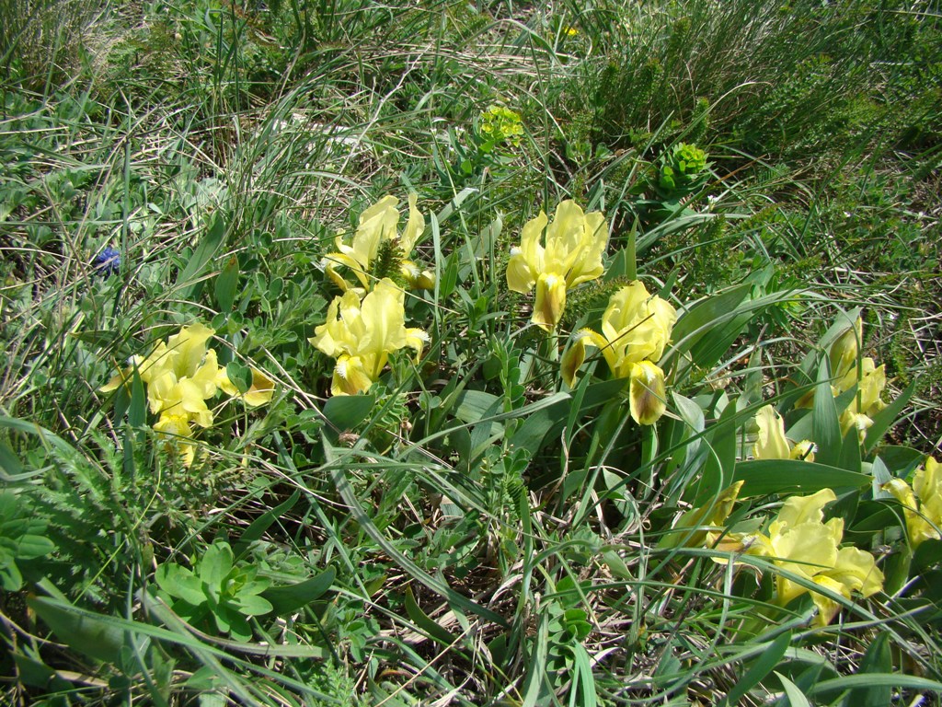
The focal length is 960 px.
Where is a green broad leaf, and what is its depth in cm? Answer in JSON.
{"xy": [395, 550], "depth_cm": 42.4}
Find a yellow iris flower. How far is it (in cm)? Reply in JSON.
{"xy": [186, 384], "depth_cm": 42.8}
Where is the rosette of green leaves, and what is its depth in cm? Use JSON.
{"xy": [214, 591], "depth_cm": 38.8}
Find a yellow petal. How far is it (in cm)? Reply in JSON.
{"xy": [375, 229], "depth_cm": 49.8}
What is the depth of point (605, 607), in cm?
46.4
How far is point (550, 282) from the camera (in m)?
0.491
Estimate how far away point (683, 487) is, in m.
0.476
